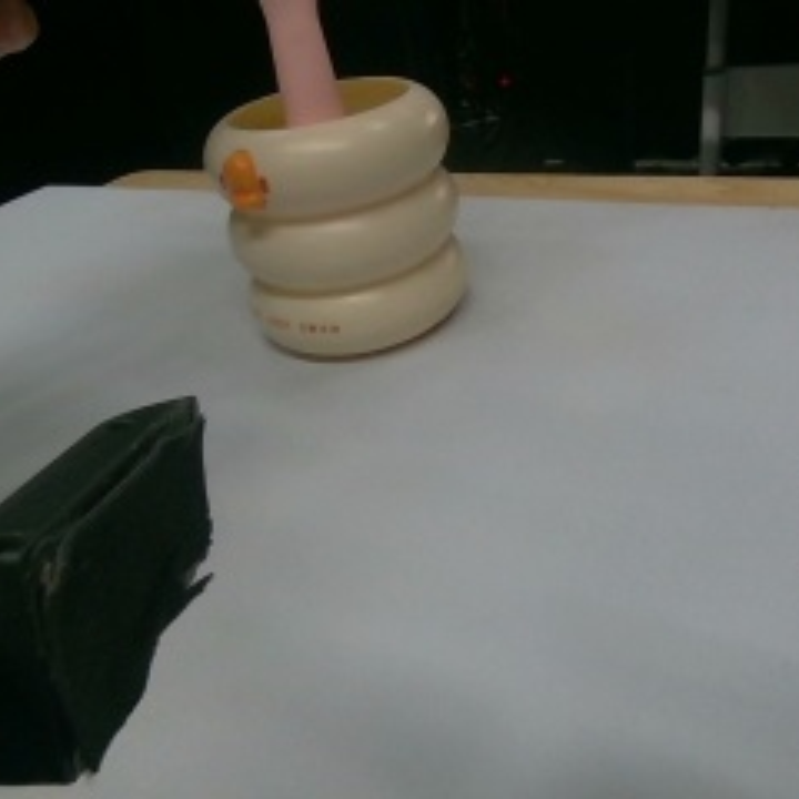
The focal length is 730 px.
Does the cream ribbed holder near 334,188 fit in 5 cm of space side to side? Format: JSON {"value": false}
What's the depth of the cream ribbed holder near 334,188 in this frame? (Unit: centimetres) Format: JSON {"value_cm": 27.1}
